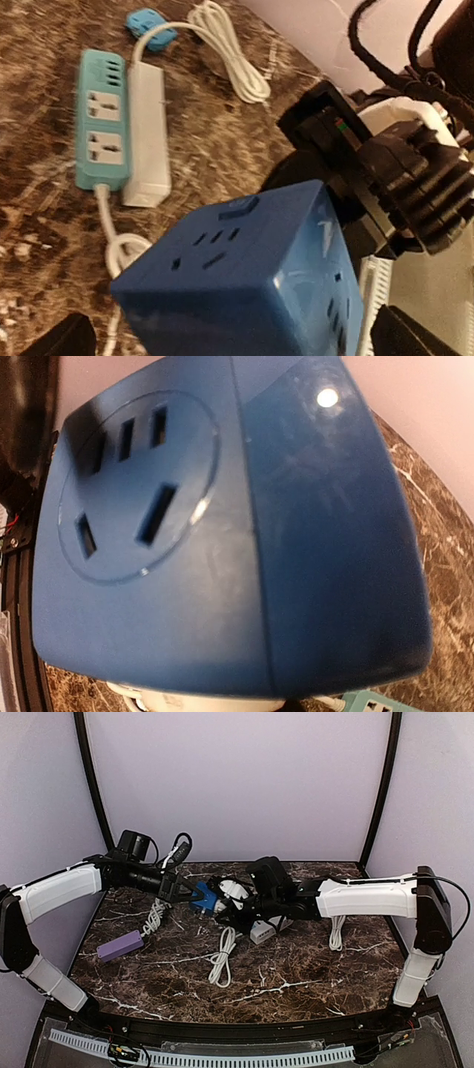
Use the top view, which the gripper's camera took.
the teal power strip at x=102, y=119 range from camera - 34 cm
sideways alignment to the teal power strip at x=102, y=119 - left: 13 cm
